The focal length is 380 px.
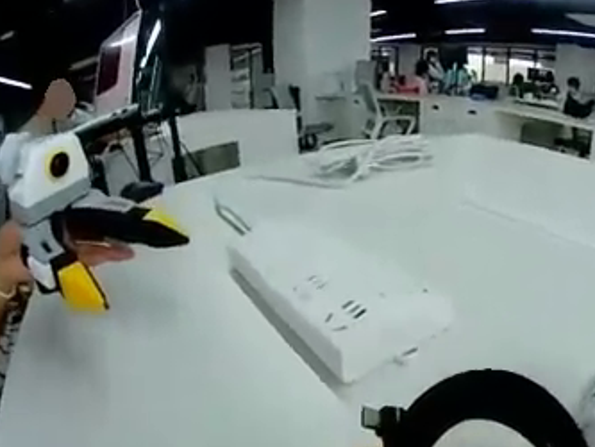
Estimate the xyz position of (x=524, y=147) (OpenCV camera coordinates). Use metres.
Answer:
(0.593, -0.233, 0.883)

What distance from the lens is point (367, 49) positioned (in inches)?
181.87

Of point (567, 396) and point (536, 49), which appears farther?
point (536, 49)

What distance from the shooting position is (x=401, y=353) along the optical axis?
21.8cm

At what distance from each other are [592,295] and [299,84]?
15.701ft

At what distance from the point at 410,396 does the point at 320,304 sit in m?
0.082

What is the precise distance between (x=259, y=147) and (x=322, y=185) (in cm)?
179.7

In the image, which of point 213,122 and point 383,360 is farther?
point 213,122

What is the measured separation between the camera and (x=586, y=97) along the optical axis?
7.453 ft

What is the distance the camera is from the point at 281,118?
233.4 centimetres

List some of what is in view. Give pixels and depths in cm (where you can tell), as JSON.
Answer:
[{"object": "looped black charger cable", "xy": [499, 404]}, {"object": "power strip", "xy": [343, 297], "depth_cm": 23.6}]

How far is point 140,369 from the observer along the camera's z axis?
24.8 centimetres

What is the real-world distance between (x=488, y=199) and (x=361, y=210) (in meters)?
0.185

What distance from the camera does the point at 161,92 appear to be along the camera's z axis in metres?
1.677

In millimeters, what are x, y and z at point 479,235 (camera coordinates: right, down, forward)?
(196, 9, 376)

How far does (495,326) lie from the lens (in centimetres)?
23.1

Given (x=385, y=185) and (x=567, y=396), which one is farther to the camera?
(x=385, y=185)

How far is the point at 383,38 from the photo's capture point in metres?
5.355
